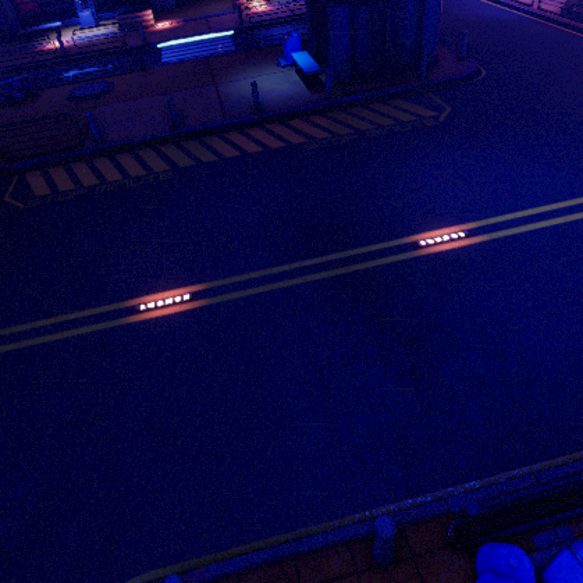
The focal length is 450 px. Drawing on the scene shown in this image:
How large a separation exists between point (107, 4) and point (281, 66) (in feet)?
59.4

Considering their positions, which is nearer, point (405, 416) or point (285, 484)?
point (285, 484)

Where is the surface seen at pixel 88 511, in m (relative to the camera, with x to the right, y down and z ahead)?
(-2.93, 3.10, 6.77)

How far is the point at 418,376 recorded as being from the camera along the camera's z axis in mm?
7746

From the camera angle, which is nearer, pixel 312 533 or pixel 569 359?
pixel 312 533

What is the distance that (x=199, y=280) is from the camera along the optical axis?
9.82 m

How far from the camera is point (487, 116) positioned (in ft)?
45.0

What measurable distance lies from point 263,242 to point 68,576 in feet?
22.4

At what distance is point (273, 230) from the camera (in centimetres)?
1079

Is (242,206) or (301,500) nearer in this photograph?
(301,500)

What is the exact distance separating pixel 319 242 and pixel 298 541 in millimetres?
6030

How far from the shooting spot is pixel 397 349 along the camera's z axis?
8.13 metres

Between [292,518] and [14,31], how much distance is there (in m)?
34.1

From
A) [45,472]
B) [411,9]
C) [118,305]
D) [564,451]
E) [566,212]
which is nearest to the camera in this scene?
[564,451]

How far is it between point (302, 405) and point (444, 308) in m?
3.32

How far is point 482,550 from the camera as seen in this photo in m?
5.65

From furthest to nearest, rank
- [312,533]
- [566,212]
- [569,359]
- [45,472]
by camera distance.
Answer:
[566,212], [569,359], [45,472], [312,533]

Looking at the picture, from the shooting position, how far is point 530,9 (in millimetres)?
20304

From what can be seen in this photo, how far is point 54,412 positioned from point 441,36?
69.1 ft

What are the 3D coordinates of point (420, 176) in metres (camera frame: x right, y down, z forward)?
(3.47, -3.15, 11.78)

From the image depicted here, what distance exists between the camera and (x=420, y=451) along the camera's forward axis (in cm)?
692

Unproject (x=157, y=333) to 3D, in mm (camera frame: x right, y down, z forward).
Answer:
(-2651, 774, 8906)

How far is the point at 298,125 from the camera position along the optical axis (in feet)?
47.7
